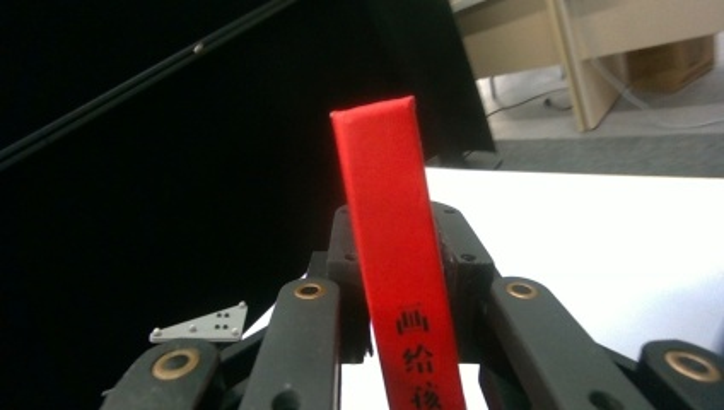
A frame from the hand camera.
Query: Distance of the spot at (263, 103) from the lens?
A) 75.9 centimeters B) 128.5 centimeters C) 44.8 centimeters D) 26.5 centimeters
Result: B) 128.5 centimeters
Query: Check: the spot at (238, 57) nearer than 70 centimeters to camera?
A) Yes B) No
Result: B) No
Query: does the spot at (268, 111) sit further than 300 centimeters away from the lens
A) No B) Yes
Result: A) No
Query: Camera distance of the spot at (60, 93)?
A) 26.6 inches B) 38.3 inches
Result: B) 38.3 inches
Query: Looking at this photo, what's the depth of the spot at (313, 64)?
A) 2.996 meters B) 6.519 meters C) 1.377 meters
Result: C) 1.377 meters
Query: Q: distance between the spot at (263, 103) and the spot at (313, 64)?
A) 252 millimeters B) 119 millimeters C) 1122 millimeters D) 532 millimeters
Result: A) 252 millimeters
